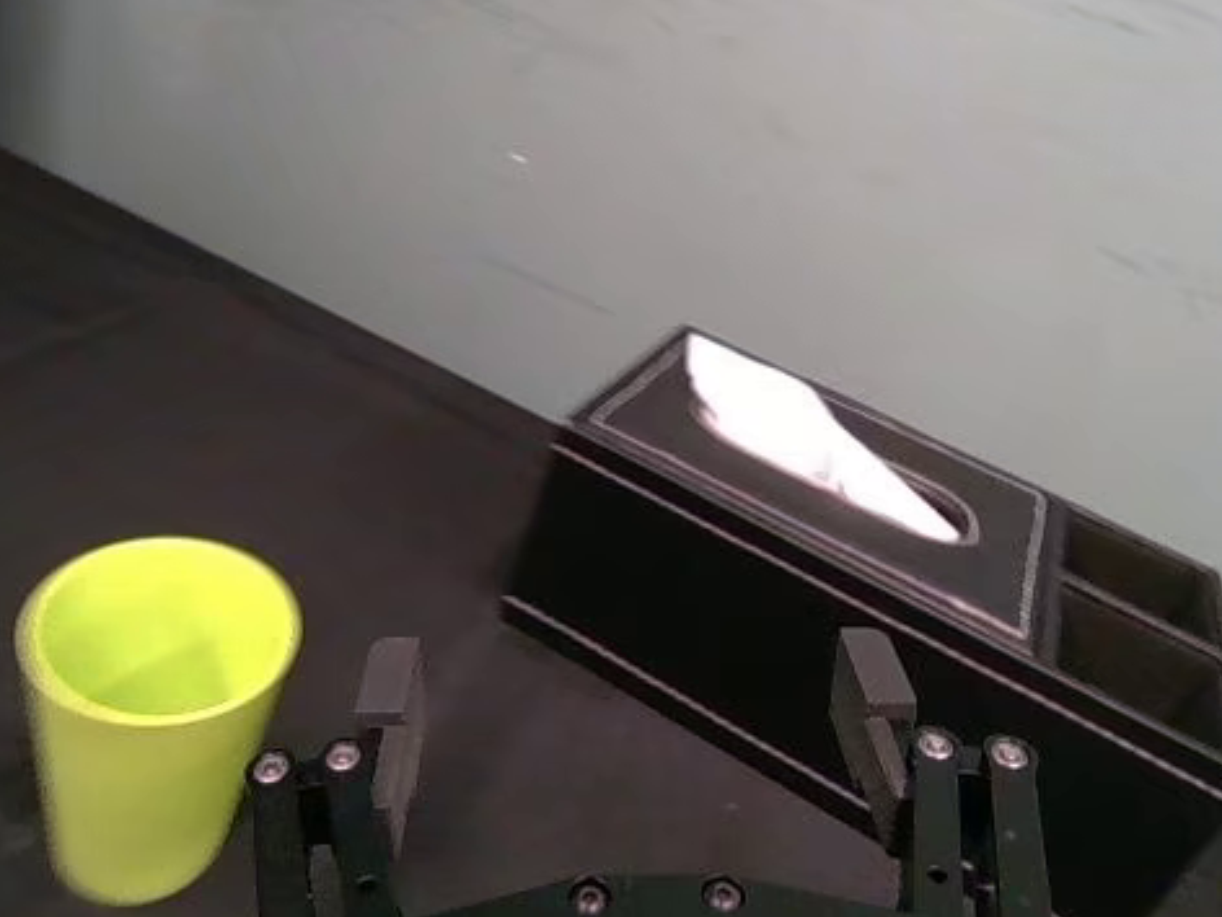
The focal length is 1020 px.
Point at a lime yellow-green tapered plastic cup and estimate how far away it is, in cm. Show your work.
Location: (159, 643)
Edges: (142, 539), (198, 873)
Apparent span = √((198 - 142)² + (873 - 539)²) = 339 px
True span ≈ 9.3 cm
Depth = focal length · true span / apparent span = 1020 · 9.3 / 339 = 28.0 cm
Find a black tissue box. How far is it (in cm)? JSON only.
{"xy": [700, 573], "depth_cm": 35.6}
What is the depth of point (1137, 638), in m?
0.353
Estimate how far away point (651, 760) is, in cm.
36.5
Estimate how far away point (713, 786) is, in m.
0.361
